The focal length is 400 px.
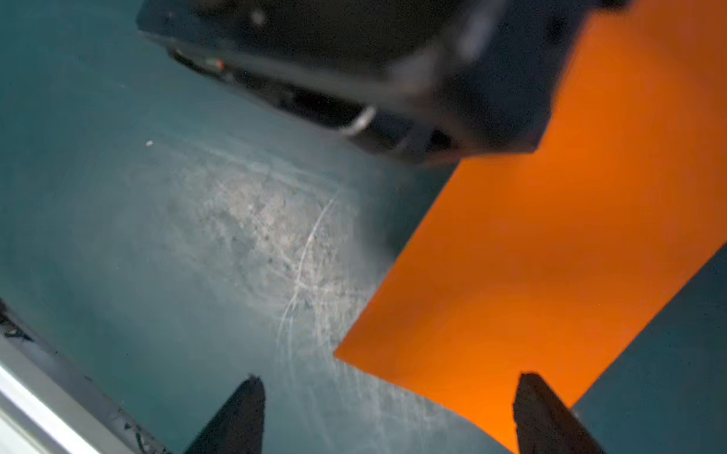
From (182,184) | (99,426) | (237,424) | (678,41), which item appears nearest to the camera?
(237,424)

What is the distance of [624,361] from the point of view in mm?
155

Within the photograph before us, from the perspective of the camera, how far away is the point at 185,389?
0.605 feet

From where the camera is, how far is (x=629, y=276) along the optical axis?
0.148m

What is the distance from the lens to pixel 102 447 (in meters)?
0.197

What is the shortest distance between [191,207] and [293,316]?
0.060 m

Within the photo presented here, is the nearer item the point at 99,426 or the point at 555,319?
the point at 555,319

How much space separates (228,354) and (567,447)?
0.461 ft

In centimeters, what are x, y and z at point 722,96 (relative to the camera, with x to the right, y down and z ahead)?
(12.7, -4.3, 13.1)

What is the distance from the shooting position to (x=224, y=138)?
159 millimetres

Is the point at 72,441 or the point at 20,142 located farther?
the point at 72,441

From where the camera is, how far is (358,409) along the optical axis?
0.175m

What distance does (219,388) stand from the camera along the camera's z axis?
0.597 ft

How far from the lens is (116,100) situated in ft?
0.531

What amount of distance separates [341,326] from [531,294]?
0.250 ft

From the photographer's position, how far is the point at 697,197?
13.9 centimetres

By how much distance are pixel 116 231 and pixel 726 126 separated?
0.789 ft

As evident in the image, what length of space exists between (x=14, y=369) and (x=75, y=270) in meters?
0.056

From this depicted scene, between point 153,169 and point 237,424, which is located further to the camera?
point 153,169

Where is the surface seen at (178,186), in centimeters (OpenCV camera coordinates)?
(-7.6, -1.7, 16.6)

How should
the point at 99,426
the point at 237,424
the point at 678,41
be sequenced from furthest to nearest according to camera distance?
the point at 99,426
the point at 678,41
the point at 237,424

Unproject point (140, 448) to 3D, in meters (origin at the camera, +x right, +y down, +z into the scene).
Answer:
(-0.100, 0.092, 0.195)

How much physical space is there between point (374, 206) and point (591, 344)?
0.319ft
